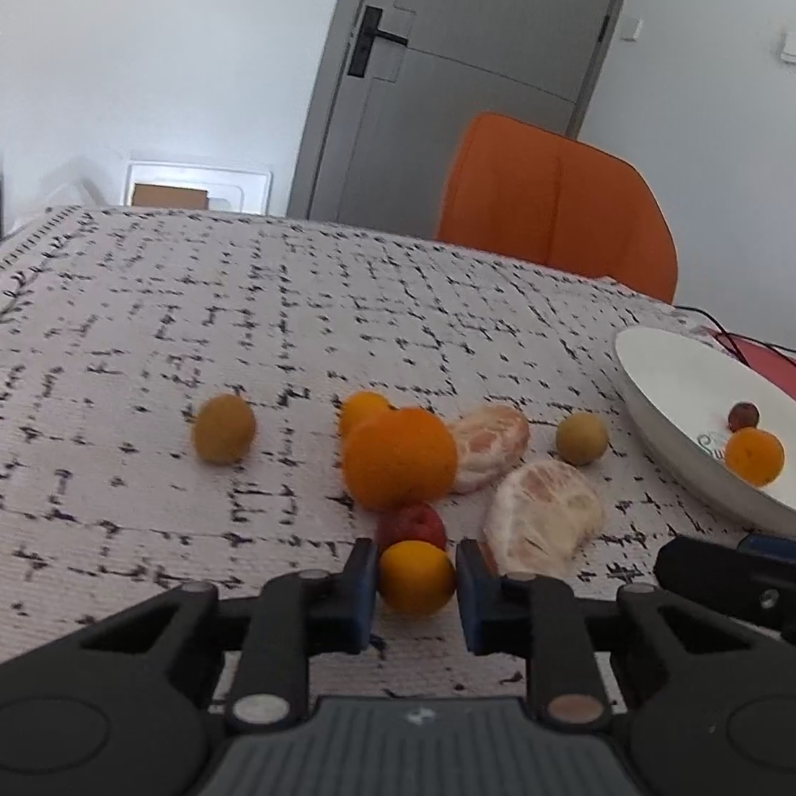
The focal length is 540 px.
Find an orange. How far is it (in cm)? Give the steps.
Location: (418, 580)
Edge pixels: (417, 541), (417, 616)
Size in the image = 616 - 541 = 75 px
True size ≈ 2.0 cm
Depth = focal length · true size / size in the image = 540 · 2.0 / 75 = 14.4 cm
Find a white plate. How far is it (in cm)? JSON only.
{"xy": [678, 388], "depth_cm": 35.5}
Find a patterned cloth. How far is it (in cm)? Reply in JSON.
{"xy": [29, 492], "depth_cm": 15.3}
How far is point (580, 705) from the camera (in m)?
0.06
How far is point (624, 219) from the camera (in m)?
0.83
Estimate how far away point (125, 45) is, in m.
1.10
